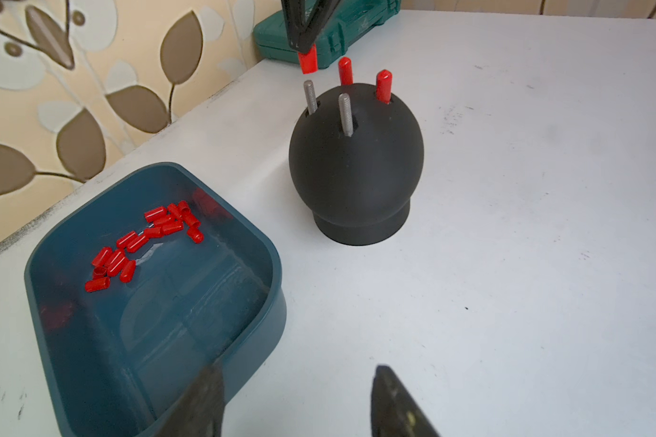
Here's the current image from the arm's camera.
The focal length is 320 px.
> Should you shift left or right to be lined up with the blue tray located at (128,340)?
Left
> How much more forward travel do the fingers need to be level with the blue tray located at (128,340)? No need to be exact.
144 mm
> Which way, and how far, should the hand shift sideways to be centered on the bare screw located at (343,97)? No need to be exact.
Right by 33 mm
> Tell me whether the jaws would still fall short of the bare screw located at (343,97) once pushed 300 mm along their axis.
No
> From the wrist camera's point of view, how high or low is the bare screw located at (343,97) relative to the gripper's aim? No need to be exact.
Up by 49 mm
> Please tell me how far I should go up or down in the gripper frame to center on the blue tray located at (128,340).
Down by 149 mm
